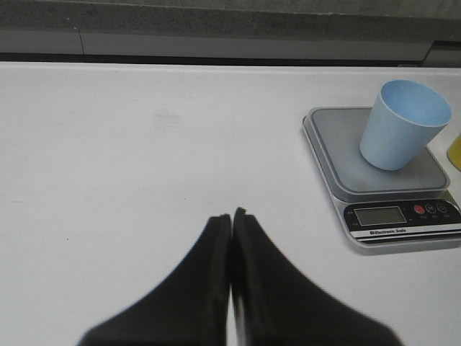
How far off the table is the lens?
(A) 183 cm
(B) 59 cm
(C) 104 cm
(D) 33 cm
(D) 33 cm
